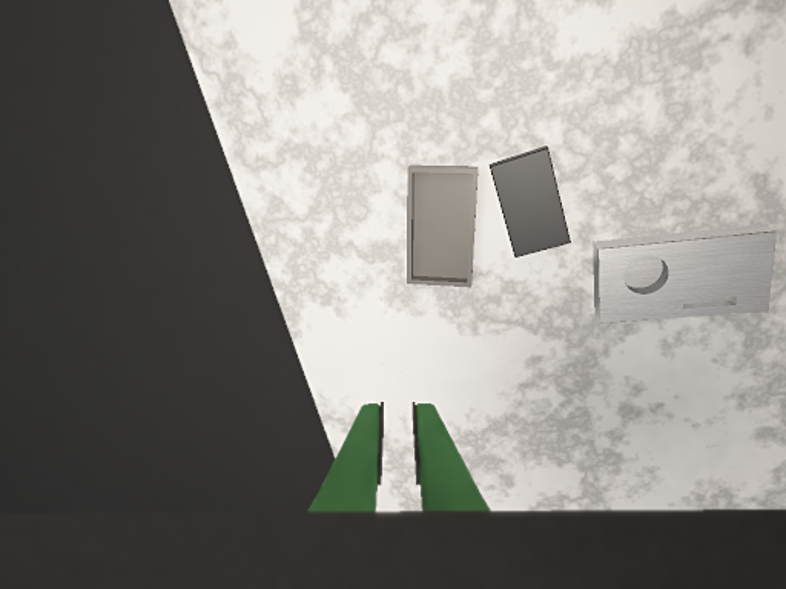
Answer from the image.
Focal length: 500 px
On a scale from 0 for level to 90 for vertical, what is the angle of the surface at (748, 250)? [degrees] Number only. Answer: 0
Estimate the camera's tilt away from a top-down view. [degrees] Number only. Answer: 24
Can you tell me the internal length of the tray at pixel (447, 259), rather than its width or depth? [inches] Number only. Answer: 3
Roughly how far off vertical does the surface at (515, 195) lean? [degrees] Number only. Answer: 90
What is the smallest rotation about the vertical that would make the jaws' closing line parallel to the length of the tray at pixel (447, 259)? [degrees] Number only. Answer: 90
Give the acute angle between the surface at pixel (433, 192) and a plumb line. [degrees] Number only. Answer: 90
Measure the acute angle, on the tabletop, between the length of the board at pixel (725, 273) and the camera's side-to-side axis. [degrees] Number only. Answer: 9
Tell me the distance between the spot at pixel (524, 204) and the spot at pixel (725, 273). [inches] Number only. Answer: 5
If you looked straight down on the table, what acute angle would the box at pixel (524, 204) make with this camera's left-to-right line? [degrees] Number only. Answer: 71
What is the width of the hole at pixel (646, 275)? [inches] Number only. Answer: 1
